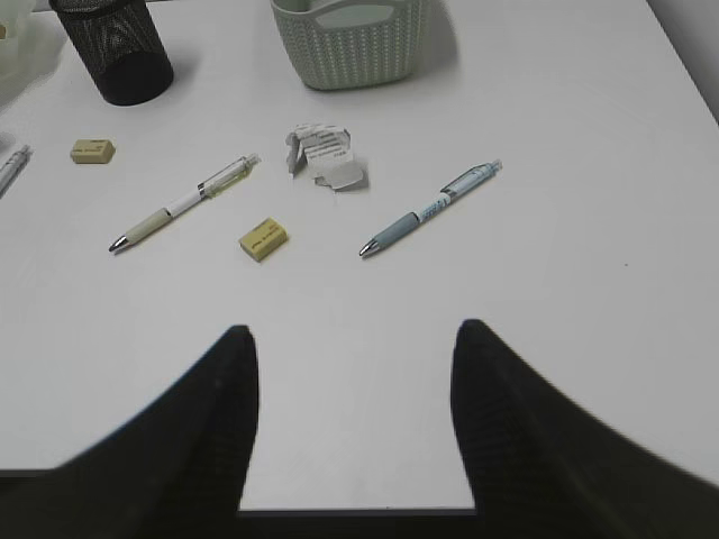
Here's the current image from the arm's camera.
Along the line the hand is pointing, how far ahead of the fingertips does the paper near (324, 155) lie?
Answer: 34.3 cm
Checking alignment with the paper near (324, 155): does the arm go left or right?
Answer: left
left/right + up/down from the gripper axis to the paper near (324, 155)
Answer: left: 2.0 cm / down: 4.4 cm
